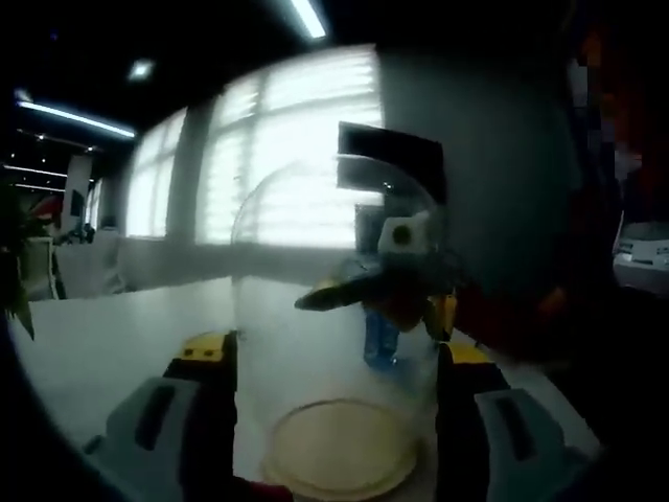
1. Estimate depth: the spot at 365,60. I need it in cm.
147.5 cm
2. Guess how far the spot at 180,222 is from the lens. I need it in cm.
191.9 cm
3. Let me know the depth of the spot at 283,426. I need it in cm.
18.3 cm
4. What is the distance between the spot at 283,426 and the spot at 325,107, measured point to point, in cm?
189.9 cm
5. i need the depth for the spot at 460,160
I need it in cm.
122.6 cm
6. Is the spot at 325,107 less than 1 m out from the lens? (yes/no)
no
